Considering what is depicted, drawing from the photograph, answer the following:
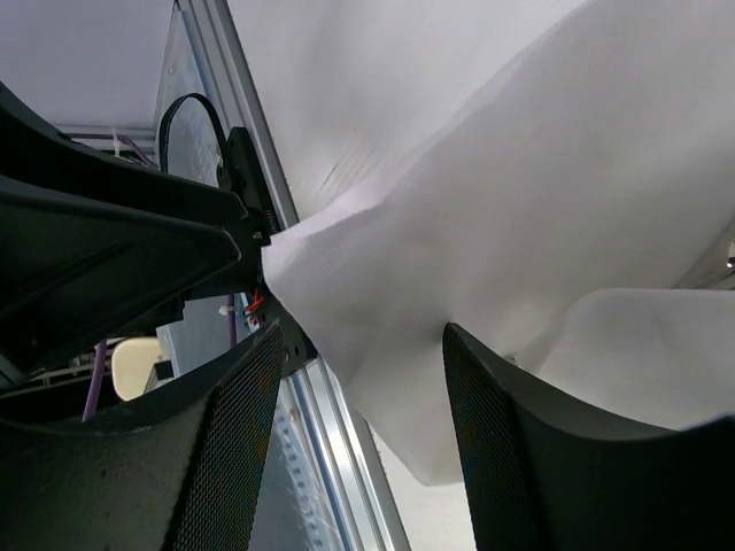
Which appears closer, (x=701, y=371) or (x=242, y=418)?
(x=242, y=418)

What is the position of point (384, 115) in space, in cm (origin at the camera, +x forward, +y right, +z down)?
(22.1, 0.7, -7.9)

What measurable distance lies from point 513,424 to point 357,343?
0.09 meters

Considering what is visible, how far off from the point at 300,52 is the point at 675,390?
0.26 metres

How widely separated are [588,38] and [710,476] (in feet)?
0.45

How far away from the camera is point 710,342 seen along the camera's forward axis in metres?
0.12

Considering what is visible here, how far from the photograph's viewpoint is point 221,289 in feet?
1.07

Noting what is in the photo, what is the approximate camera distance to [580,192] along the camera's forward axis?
0.14 m

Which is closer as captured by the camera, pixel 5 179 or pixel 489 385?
pixel 489 385

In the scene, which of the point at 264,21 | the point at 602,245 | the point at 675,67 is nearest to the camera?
the point at 675,67

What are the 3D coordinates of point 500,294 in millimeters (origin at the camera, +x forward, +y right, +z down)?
(153, 45, 7)

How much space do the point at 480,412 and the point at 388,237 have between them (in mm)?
65

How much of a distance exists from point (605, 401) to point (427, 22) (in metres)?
0.16

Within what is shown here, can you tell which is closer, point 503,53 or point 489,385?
point 489,385

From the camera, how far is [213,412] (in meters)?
0.08

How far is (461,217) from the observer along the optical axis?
14.2 centimetres

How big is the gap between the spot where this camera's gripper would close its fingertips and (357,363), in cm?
2.1

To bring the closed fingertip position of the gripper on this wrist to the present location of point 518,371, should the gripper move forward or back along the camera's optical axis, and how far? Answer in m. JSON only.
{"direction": "back", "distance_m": 0.050}

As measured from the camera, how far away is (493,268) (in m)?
0.15

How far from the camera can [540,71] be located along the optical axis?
137 millimetres

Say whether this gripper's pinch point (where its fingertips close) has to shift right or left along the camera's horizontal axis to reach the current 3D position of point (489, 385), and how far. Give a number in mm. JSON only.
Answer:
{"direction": "right", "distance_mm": 28}

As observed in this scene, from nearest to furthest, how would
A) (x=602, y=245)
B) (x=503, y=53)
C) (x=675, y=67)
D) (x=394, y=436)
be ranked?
(x=675, y=67) → (x=602, y=245) → (x=503, y=53) → (x=394, y=436)

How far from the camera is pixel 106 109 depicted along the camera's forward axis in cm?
57.3

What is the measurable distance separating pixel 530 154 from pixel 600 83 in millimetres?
28

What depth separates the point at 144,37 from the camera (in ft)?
1.63

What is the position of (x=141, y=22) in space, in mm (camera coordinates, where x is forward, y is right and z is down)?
(481, -246, -273)

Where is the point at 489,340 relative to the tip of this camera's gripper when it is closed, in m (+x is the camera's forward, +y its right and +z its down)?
(0.014, 0.047, 0.006)
